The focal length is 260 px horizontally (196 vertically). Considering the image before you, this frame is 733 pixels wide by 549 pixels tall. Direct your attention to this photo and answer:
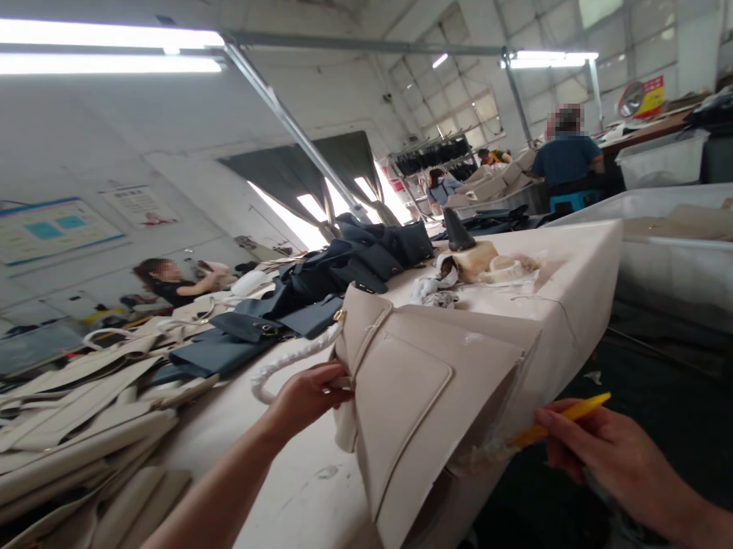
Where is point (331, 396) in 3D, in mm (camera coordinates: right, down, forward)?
(-40, 197, 331)

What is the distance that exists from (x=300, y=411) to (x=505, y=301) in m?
0.417

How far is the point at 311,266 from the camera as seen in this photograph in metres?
1.031

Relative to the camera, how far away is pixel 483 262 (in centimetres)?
59.6

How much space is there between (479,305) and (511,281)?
11.2 cm

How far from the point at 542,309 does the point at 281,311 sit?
2.937 ft

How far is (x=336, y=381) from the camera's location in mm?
338

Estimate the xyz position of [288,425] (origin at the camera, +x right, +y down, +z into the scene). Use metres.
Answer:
(-0.078, 0.210, 0.295)

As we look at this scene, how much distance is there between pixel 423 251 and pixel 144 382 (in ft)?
3.501

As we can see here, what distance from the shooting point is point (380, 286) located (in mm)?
952

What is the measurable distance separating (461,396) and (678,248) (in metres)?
0.791

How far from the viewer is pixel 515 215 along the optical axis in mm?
1242

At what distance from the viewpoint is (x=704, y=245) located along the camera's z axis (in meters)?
0.452

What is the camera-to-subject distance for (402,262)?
109.3 cm

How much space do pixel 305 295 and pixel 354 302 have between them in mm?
746

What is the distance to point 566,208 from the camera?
7.545 ft

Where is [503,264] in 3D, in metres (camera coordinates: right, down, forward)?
(0.316, -0.034, 0.564)

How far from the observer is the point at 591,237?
22.26 inches
